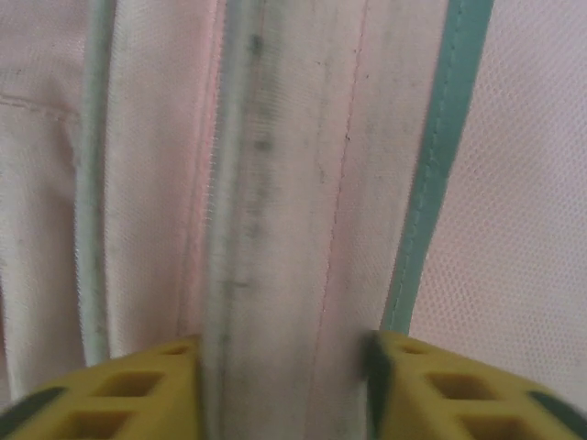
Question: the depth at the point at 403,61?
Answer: 82 mm.

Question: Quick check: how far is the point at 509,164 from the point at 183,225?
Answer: 89 mm.

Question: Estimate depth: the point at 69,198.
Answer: 113 mm.

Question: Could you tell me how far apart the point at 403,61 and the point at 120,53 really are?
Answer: 71 mm.

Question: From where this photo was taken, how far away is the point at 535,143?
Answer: 94 mm.

